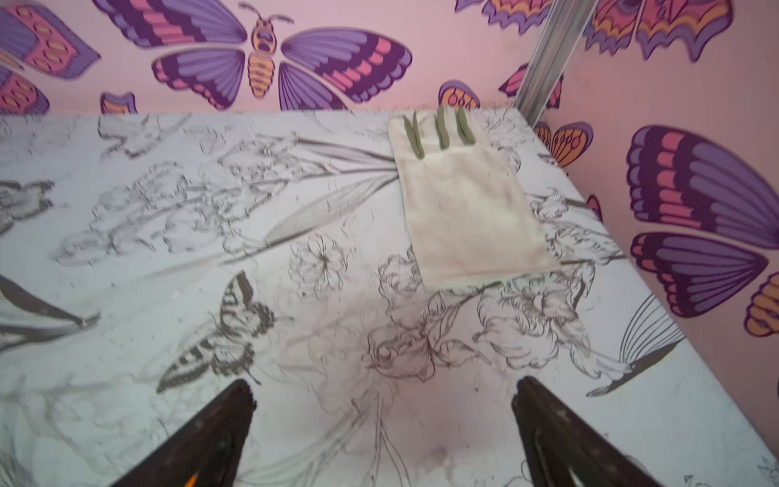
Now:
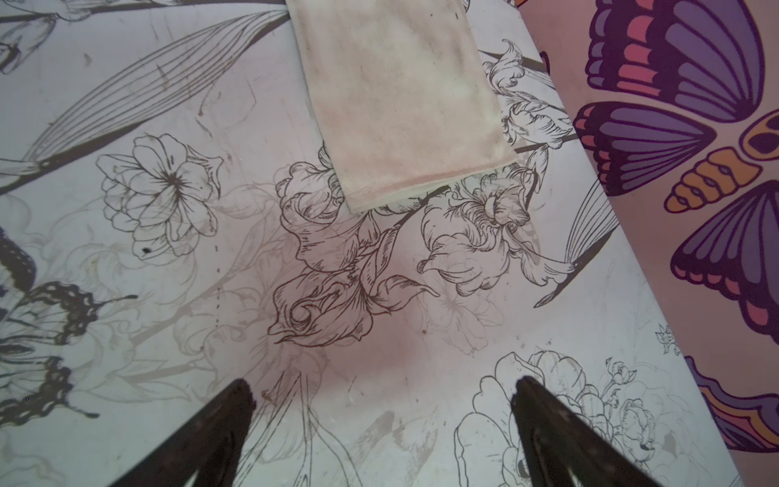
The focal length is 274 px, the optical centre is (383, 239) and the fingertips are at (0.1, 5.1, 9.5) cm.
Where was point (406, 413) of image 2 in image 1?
[457, 454]
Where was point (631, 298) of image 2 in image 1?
[714, 417]
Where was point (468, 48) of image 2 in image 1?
[516, 193]
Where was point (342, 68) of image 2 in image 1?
[427, 204]
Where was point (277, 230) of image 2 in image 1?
[376, 294]
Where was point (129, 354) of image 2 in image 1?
[283, 351]
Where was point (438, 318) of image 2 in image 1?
[489, 382]
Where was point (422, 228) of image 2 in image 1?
[478, 309]
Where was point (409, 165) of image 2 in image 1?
[469, 263]
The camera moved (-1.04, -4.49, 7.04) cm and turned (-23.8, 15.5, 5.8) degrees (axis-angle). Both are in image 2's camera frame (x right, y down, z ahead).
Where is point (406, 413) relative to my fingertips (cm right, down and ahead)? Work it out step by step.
In image 1: (457, 454)
Lens distortion: small
Without the rotation = (457, 454) rotated by (23.8, -15.5, -5.8) degrees = (386, 301)
Shift in y = 301 - 413 = -112 px
Pixels from centre = 301 - 239 = 62 px
Depth = (focal length * move down - pixels from centre * move ahead) / shift = (274 * (-4.49) - 62 * 7.04) / (-112) = (-1230.26 - 436.48) / (-112) = -1666.74 / (-112) = 14.9 cm
Right of the camera: about 1.2 cm
Down from the camera: about 8.8 cm
From the fingertips = (right, down, depth) - fingertips = (1.2, 8.8, 14.9) - (0.1, 5.1, 9.5) = (1.1, 3.7, 5.4) cm
Is that point where the fingertips would close? no
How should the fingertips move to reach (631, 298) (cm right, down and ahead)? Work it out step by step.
In image 1: (714, 417)
Lens distortion: small
Without the rotation = (714, 417) rotated by (23.8, -15.5, -5.8) degrees = (556, 243)
Shift in x = 556 - 631 = -75 px
Pixels from centre = 556 - 383 = 173 px
Depth = (focal length * move right - pixels from centre * move ahead) / shift = (274 * (-1.04) - 173 * 7.04) / (-75) = (-284.96 - 1217.92) / (-75) = -1502.88 / (-75) = 20.0 cm
Right of the camera: about 18.2 cm
Down from the camera: about 4.0 cm
From the fingertips = (right, down, depth) - fingertips = (18.2, 4.0, 20.0) - (0.1, 5.1, 9.5) = (18.1, -1.1, 10.5) cm
Is that point where the fingertips would close? no
